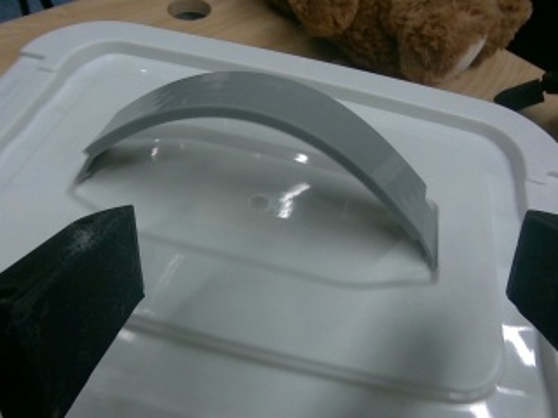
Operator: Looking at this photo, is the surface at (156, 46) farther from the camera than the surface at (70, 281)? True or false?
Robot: true
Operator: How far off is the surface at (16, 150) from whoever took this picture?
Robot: 15.4 centimetres
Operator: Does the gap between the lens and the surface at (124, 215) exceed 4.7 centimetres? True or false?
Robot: true
